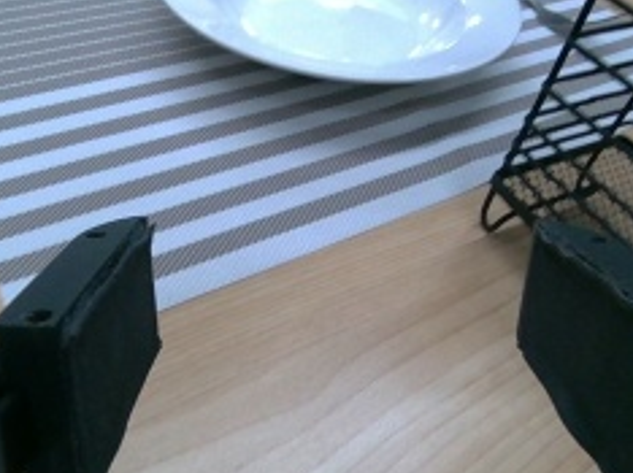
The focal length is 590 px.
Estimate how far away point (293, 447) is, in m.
0.191
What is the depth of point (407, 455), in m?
0.193
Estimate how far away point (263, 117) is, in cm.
30.1
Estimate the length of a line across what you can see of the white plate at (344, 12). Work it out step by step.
True size ~ 18.8 cm
Edges: (179, 13), (518, 13)
Size in pixels = 518 - 179 = 339 px
